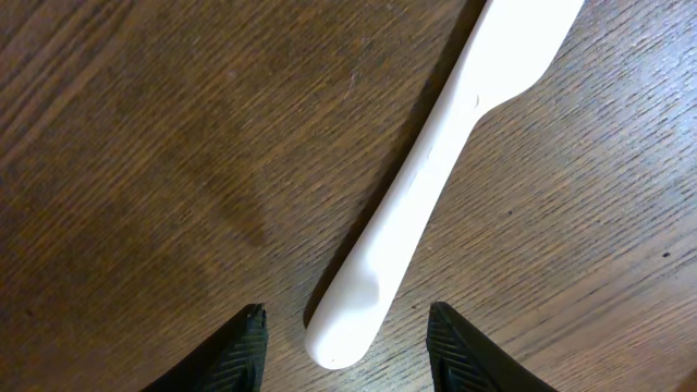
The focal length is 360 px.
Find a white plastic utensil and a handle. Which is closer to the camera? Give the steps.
White plastic utensil: pixel (521, 28), depth: about 8.7 cm
Handle: pixel (346, 320), depth: about 11.2 cm
Comparison: 8.7 < 11.2
Closer to the camera: white plastic utensil
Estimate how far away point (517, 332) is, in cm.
12.7
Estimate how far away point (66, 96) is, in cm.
9.0
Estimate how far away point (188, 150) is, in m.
0.10
